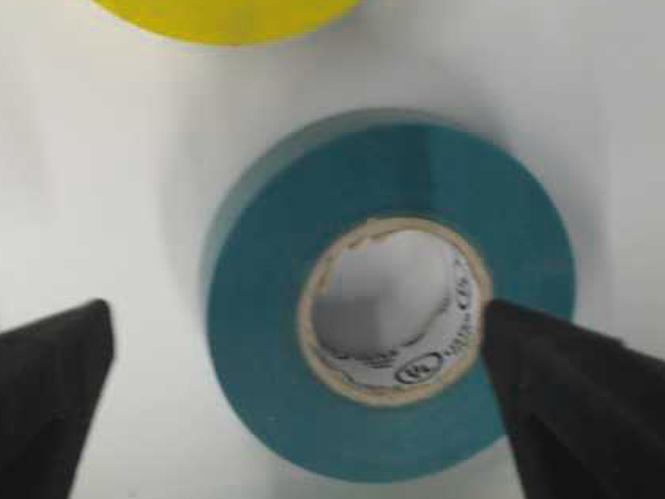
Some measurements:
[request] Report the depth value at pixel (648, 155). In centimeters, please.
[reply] Approximately 21.2 centimeters.
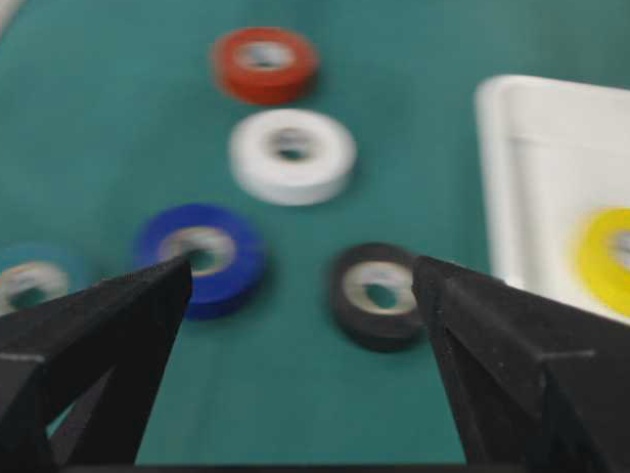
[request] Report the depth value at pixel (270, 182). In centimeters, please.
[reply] Approximately 42.1 centimeters.
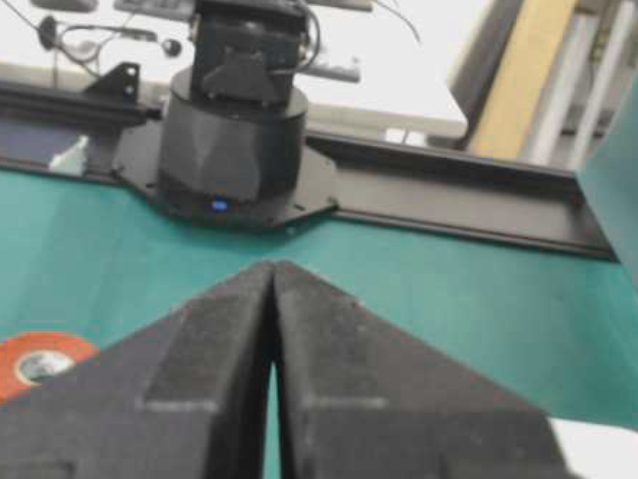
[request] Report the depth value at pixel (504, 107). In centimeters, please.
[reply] Approximately 247.2 centimeters.
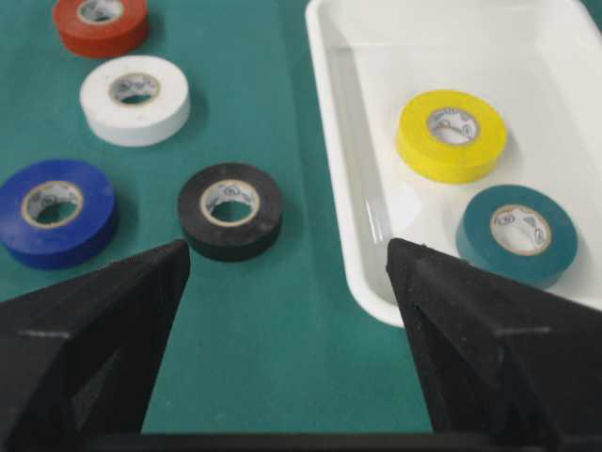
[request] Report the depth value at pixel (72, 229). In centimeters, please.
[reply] Approximately 36.5 centimeters.
